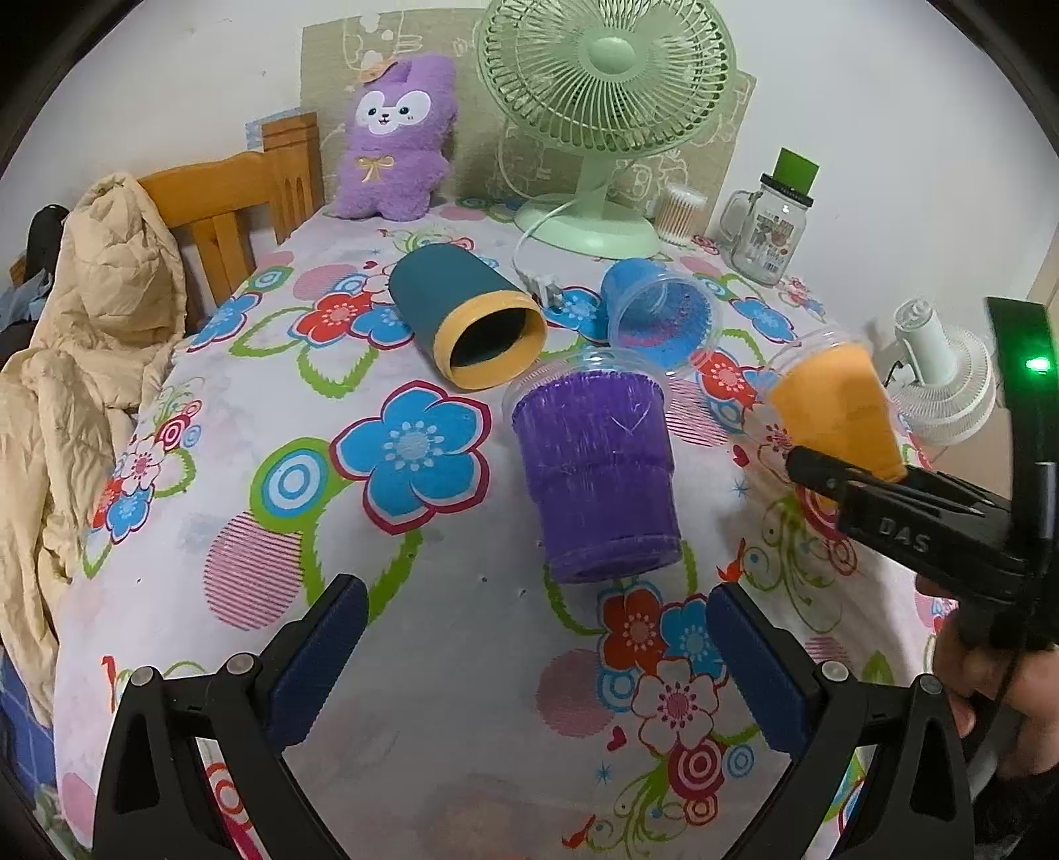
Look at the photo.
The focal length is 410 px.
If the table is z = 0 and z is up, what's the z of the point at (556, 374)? It's 6.6 centimetres up.
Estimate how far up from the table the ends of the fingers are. I'd estimate 4.4 centimetres.
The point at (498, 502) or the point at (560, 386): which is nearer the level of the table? The point at (498, 502) is lower.
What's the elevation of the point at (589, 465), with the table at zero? Its height is 5.5 centimetres.
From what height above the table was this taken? The camera is at 16.8 centimetres.
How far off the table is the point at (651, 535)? It's 5.0 centimetres up.
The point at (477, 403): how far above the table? Its height is 0.0 centimetres.
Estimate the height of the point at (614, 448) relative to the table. Its height is 5.9 centimetres.
